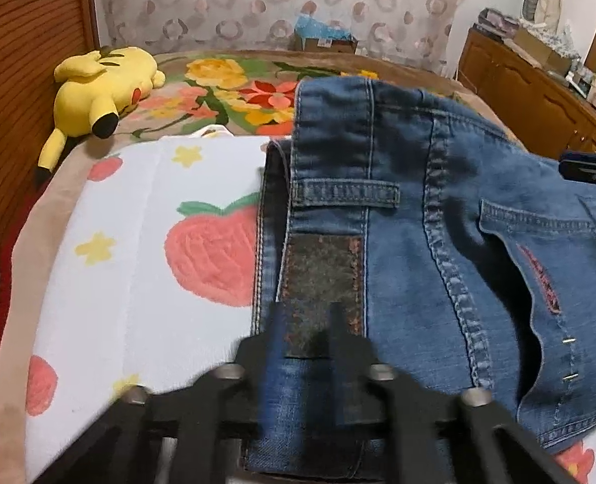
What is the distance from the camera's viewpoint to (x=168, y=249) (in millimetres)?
171

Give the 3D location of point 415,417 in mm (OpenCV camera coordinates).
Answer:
(27, 41, 61)

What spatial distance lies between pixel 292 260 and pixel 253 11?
1.836 metres

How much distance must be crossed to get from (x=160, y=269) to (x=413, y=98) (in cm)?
17.5

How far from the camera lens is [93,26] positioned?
64.1cm

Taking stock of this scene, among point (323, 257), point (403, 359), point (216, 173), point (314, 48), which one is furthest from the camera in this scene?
point (314, 48)

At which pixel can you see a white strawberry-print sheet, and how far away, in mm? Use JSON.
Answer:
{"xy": [138, 251], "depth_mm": 167}

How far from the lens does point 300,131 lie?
6.65 inches

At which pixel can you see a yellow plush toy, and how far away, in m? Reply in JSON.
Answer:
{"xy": [98, 90], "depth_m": 0.537}

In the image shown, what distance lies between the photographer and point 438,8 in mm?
1402

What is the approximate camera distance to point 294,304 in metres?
0.148

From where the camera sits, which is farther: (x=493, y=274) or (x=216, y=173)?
(x=216, y=173)

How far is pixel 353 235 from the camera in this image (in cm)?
16.8

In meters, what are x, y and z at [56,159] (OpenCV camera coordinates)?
(-0.576, -0.193, 0.557)

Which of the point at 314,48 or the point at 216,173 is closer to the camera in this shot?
the point at 216,173

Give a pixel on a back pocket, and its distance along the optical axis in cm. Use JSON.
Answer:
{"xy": [567, 277], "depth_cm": 14.3}

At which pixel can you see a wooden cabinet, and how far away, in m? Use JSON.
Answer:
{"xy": [516, 90], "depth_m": 1.297}

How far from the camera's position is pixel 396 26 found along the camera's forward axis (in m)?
1.528

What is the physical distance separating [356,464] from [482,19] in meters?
2.390

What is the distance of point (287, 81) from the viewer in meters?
0.921

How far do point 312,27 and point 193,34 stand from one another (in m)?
0.694
